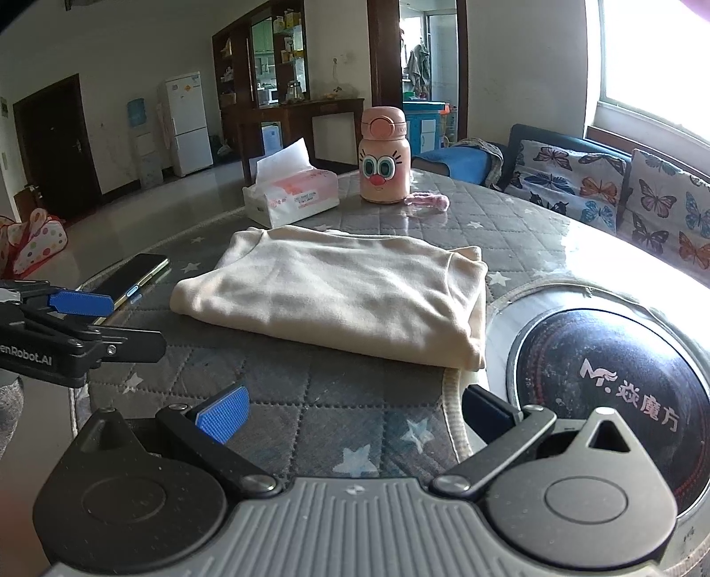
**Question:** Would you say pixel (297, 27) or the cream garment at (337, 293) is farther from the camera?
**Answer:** pixel (297, 27)

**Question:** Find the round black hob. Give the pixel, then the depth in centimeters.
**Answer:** (621, 391), 19.7 centimetres

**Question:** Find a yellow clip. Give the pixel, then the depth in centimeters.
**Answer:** yellow clip not found

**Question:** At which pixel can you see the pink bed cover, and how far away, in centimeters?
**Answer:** not in this picture

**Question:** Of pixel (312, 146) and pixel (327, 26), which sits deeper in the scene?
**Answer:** pixel (312, 146)

